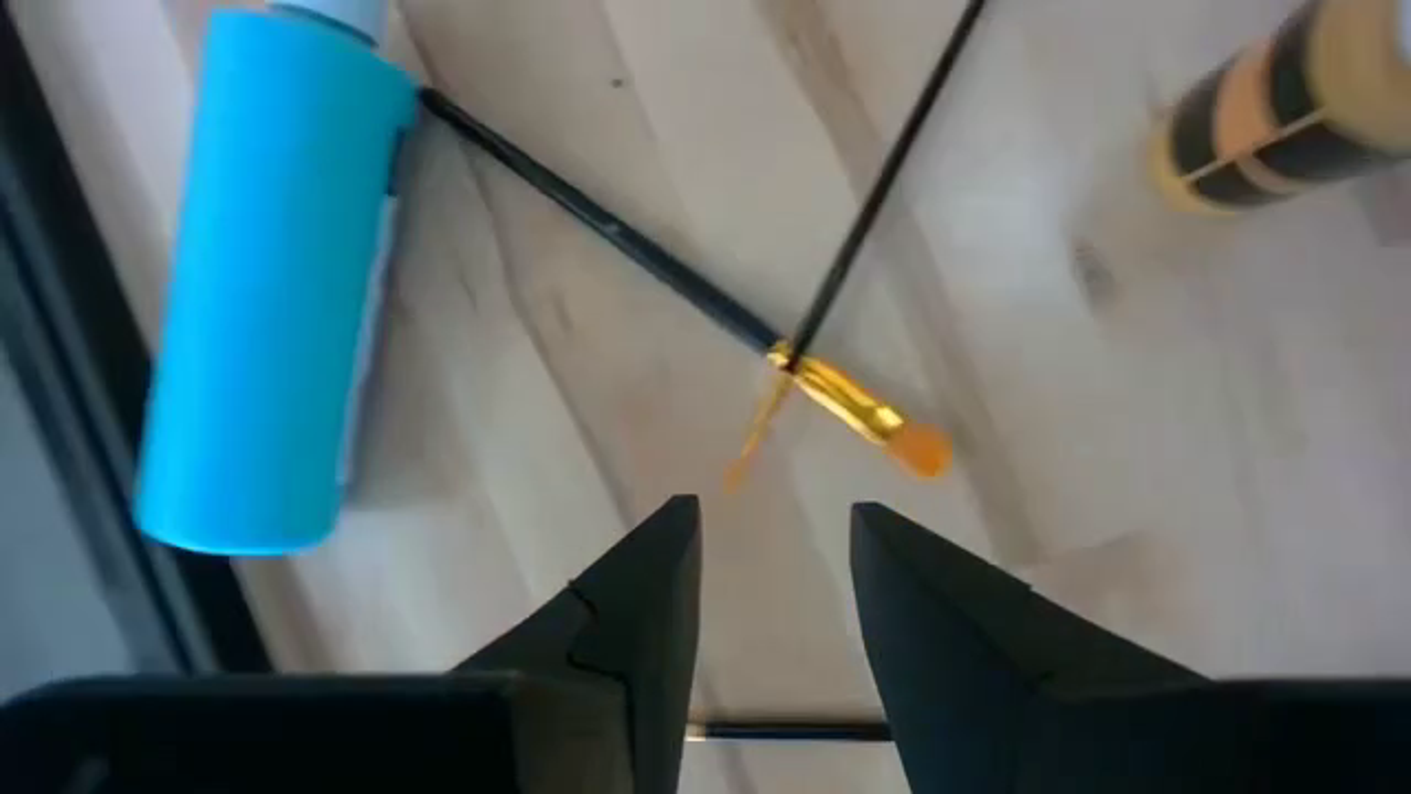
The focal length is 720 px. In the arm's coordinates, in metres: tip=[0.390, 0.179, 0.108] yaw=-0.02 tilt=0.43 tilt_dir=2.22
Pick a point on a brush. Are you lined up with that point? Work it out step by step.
Brush: at (849, 409)
Going straight down, the gripper lands at: (841, 468)
Error right in the image ~ 0.003 m
Error up in the image ~ 0.017 m
Image right, in the arm's axes = (cos(yaw), sin(yaw)) = (cos(-0.02), sin(-0.02)) = (1.000, -0.020)
Image up, in the arm's axes = (-sin(yaw), cos(yaw)) = (0.020, 1.000)
Move = error right * image right + error up * image up = 0.003 * (1.000, -0.020) + 0.017 * (0.020, 1.000) = (0.003, 0.017) m
Target = tip + move = (0.390, 0.179) + (0.003, 0.017) = (0.393, 0.196) m
Distance to move = sqrt(0.003**2 + 0.017**2) = 0.017 m
Lined up (within 0.02 m)? 0.017 < 0.02, so yes
